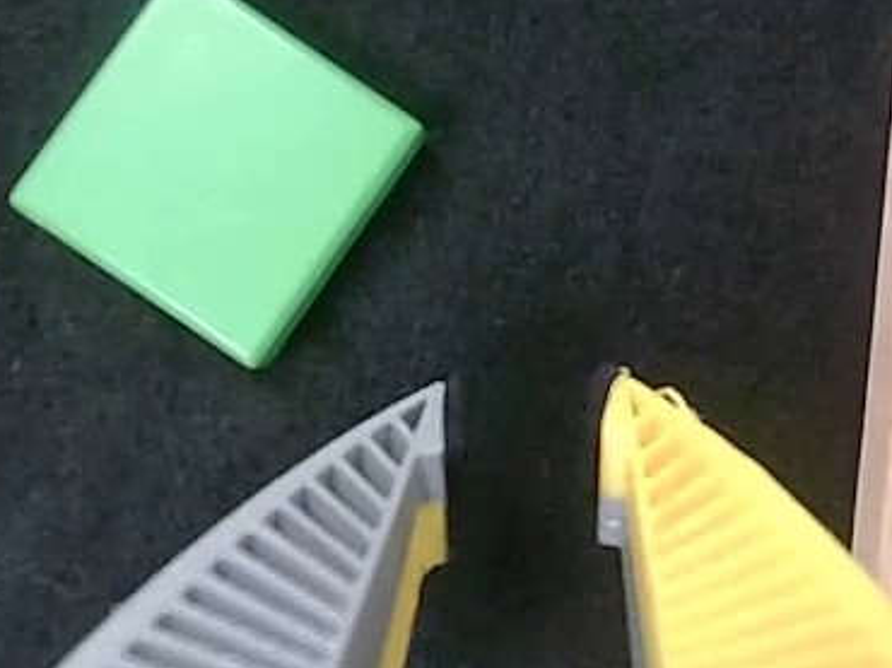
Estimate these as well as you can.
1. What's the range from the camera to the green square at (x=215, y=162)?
0.13m.
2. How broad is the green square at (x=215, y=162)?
0.03m.
